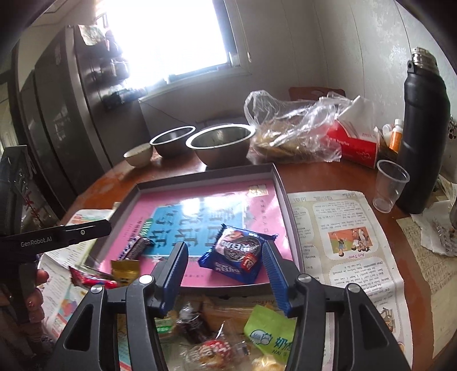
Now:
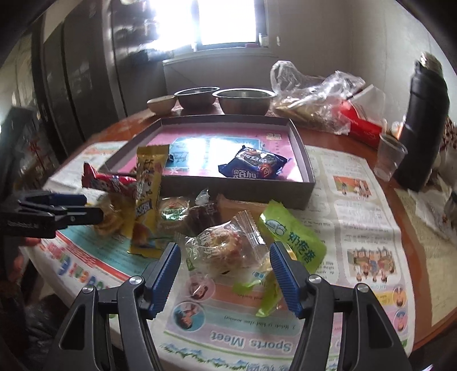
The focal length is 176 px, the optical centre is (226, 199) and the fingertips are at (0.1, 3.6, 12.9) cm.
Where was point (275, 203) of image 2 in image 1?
[260, 308]
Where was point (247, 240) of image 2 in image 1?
[233, 352]
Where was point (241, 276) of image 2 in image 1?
out of view
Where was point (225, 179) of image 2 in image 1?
[207, 287]
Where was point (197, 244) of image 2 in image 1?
[189, 359]
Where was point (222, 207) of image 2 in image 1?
[208, 314]
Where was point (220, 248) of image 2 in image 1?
[209, 365]
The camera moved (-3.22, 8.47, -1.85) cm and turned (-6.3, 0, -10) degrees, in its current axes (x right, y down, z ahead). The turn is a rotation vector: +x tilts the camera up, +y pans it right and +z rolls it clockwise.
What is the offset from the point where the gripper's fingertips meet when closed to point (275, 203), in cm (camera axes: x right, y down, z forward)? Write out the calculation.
In image 1: (260, 308)
Lens distortion: too large to triangulate
Depth ≈ 16.6 cm
Right of the camera = (x - centre x) * depth / focal length = (275 - 226) * 16.6 / 176 = 4.6 cm
Down from the camera = (y - centre y) * depth / focal length = (203 - 199) * 16.6 / 176 = 0.4 cm
Offset = (right, down, depth) - fingertips = (4.6, 0.4, 16.6) - (0.1, 3.6, 12.9) = (4.5, -3.2, 3.7) cm
Would the fingertips close on that exact spot? no
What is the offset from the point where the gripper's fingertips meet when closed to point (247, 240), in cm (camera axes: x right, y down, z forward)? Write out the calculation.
In image 1: (233, 352)
Lens distortion: too large to triangulate
Depth ≈ 13.5 cm
Right of the camera = (x - centre x) * depth / focal length = (247 - 226) * 13.5 / 176 = 1.6 cm
Down from the camera = (y - centre y) * depth / focal length = (240 - 199) * 13.5 / 176 = 3.1 cm
Offset = (right, down, depth) - fingertips = (1.6, 3.1, 13.5) - (0.1, 3.6, 12.9) = (1.5, -0.5, 0.6) cm
Would the fingertips close on that exact spot? maybe
